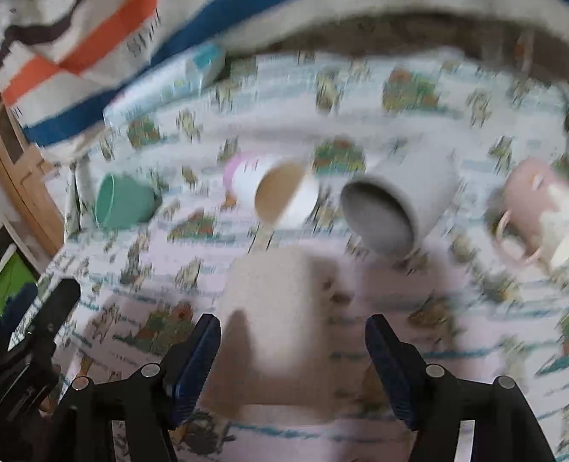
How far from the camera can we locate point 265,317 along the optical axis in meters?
0.13

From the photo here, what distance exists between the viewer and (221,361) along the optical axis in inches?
4.57

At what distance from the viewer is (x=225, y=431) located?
5.49 inches

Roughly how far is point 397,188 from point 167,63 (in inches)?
15.66

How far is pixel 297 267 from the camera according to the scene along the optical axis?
6.24 inches

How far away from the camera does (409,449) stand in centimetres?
10.4

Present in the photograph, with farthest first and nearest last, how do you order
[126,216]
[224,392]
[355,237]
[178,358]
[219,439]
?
[126,216] > [355,237] > [219,439] > [224,392] > [178,358]

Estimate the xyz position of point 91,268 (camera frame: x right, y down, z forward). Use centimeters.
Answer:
(-31.3, 5.3, 33.9)

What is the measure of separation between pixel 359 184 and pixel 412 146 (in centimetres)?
6.7

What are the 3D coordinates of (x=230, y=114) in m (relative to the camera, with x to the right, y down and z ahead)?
(-0.072, -0.156, 0.323)

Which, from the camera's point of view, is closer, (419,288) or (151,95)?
(419,288)

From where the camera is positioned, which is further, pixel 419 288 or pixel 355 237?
pixel 355 237

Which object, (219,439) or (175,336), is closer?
(219,439)

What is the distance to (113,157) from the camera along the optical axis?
0.40 metres

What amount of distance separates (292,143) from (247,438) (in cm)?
33.1

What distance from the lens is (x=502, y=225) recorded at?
0.650 ft

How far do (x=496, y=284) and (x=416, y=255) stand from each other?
0.275ft

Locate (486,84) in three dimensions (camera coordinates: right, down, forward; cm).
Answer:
(24.7, -19.0, 21.7)

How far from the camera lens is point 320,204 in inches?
12.26

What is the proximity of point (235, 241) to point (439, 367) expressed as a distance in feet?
0.83

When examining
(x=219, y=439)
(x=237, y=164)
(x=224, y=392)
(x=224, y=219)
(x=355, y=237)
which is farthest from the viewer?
(x=224, y=219)

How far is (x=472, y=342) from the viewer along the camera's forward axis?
5.67 inches

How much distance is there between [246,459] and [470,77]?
1.422ft
